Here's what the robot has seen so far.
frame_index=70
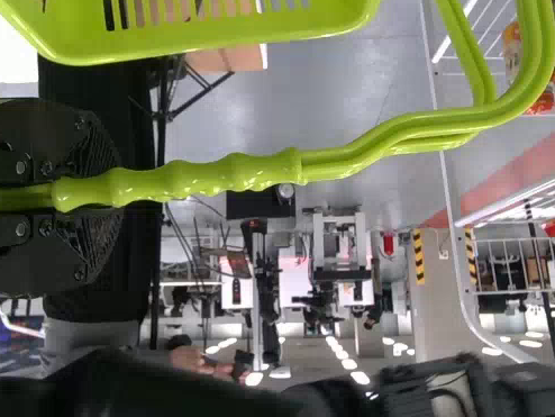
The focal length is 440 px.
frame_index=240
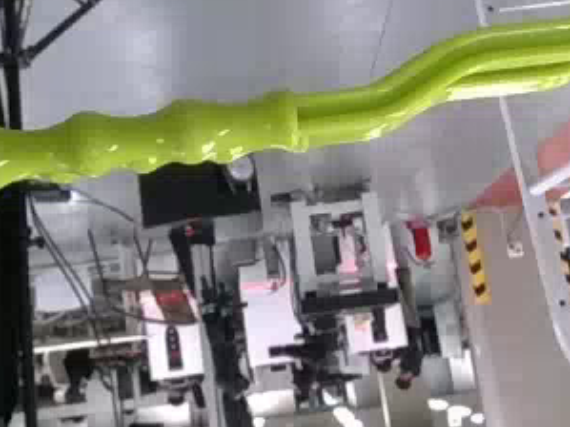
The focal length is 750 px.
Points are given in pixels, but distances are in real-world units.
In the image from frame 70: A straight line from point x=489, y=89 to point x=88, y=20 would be 0.30 m long.
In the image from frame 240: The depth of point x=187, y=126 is 0.16 m.
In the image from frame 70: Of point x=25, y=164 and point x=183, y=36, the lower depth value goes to point x=25, y=164.
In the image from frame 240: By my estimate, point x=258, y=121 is 0.17 m from the camera.
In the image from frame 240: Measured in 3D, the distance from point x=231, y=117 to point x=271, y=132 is 0.01 m.
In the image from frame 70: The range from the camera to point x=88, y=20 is 0.35 m.
